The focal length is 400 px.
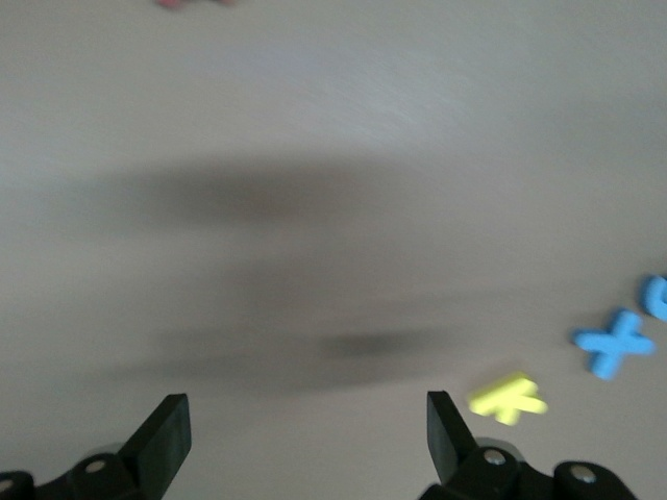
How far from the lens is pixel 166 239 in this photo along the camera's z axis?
0.197m

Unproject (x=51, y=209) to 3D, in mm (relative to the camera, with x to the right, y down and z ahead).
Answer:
(-137, -20, 192)

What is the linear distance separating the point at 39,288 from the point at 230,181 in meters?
0.112

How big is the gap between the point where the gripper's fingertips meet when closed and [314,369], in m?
0.053

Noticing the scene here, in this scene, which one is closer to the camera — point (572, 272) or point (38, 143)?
point (38, 143)

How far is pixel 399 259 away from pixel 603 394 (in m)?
0.147

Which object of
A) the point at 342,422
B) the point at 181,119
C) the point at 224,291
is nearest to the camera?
the point at 181,119

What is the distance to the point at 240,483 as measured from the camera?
0.768 ft

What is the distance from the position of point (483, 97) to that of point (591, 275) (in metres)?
0.110

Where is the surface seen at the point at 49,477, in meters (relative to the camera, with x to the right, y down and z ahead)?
(-0.164, 0.129, 0.228)

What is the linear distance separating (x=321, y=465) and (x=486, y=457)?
0.503ft

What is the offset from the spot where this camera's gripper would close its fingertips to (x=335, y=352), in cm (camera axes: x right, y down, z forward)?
(1.0, -0.6, 5.1)

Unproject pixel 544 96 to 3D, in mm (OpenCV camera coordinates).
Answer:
(97, -73, 187)

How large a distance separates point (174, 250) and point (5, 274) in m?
0.086

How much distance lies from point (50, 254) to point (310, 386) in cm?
14.8

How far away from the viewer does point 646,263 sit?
0.690ft

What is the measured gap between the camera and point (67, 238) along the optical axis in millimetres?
195

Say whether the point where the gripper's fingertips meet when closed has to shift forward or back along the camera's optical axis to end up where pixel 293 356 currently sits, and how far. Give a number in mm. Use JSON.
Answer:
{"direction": "forward", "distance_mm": 51}

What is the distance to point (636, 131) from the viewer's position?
0.192 meters

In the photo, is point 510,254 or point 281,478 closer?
point 510,254

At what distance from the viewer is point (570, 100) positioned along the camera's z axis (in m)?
0.188

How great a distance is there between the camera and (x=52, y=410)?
0.713 ft

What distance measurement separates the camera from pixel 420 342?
0.711 feet

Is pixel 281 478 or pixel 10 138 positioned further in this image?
pixel 281 478

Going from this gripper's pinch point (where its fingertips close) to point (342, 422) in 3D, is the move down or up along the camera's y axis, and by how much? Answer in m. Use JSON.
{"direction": "down", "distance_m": 0.036}

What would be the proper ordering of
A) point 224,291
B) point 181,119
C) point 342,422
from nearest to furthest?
point 181,119
point 224,291
point 342,422

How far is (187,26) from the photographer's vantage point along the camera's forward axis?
0.174 m
